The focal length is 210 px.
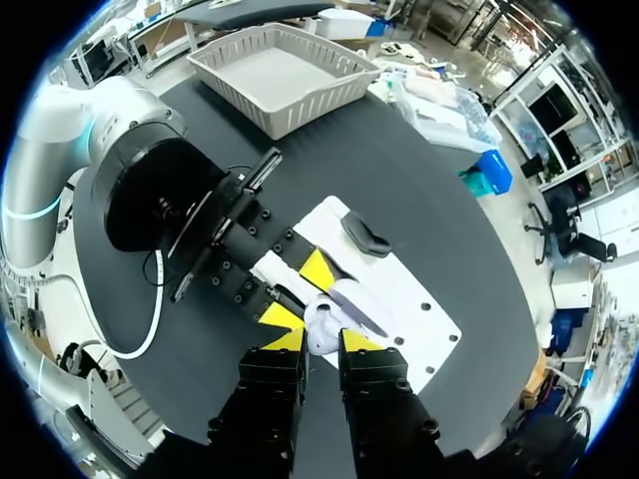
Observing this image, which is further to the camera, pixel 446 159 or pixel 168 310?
pixel 446 159

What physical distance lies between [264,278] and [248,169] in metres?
0.159

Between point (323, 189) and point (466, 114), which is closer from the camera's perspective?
point (323, 189)

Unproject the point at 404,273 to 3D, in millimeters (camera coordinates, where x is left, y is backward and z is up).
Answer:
(-109, -269, -32)

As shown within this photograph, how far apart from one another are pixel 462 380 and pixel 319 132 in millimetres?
495

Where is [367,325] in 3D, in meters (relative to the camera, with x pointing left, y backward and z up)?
(-0.026, -0.119, -0.045)

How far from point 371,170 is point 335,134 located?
0.281 feet

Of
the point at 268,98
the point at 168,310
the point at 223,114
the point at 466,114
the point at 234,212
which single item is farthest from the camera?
the point at 466,114

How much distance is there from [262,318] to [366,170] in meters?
0.262

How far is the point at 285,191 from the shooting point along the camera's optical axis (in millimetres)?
276

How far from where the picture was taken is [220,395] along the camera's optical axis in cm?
21.3

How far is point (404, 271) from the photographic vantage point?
27.0 centimetres

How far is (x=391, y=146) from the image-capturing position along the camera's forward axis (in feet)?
1.042

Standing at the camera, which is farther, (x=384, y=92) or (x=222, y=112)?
(x=384, y=92)

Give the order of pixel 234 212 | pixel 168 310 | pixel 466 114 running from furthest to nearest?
pixel 466 114 → pixel 168 310 → pixel 234 212

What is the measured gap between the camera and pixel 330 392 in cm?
23.6

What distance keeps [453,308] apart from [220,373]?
357mm

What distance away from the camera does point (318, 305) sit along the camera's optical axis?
0.410 feet

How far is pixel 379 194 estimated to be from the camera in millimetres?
295

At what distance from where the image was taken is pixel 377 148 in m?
0.312

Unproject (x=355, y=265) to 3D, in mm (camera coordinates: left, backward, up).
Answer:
(-40, -261, -19)

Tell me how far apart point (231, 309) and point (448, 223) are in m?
0.353

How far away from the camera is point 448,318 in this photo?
267mm
